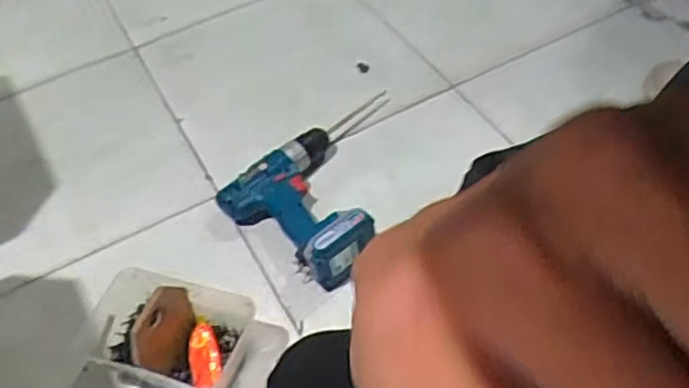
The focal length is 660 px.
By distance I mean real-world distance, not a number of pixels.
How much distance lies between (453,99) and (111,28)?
25.08 inches

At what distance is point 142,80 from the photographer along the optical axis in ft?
3.741

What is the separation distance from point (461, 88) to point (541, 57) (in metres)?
0.152

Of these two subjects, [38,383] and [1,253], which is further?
[1,253]

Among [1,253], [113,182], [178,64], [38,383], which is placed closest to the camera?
[38,383]

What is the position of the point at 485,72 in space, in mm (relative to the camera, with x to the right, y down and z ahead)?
(224, -194, 1053)

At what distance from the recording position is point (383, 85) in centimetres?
105.8

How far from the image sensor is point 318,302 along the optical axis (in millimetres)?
810

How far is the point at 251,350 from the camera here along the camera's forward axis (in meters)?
0.770

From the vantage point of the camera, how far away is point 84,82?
1.119 m

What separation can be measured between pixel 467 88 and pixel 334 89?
22.5 centimetres

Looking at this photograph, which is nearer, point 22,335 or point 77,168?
point 22,335

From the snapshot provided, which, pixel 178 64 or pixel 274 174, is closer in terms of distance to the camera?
pixel 274 174

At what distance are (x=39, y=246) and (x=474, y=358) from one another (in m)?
0.907

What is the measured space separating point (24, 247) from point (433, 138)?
23.61 inches

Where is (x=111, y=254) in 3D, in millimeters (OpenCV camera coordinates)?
(-308, 80, 872)

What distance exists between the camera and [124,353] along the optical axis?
0.761 meters

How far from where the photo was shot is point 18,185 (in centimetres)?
103.2

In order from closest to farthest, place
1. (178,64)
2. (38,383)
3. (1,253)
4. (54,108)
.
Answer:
(38,383)
(1,253)
(54,108)
(178,64)

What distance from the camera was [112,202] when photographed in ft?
3.115

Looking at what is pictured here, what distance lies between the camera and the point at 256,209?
2.919 feet

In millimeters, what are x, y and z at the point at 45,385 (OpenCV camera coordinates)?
(-338, 216, 749)

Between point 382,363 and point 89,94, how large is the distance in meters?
1.107
